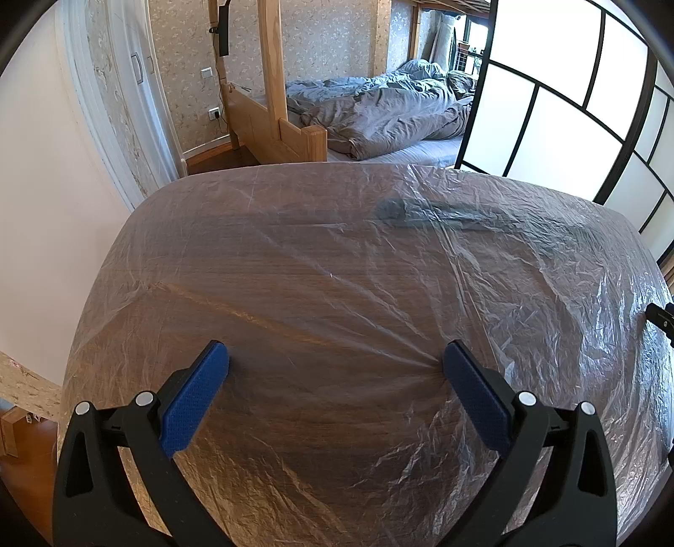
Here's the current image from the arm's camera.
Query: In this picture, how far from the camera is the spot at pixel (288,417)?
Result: Approximately 0.095 metres
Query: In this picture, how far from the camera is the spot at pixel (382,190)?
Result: Approximately 0.179 metres
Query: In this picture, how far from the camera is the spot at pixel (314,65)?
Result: Approximately 1.837 metres
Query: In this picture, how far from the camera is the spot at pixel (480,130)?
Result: Approximately 0.882 metres
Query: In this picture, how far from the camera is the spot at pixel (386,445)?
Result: Approximately 0.088 metres
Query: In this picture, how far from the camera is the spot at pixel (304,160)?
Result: Approximately 0.771 metres
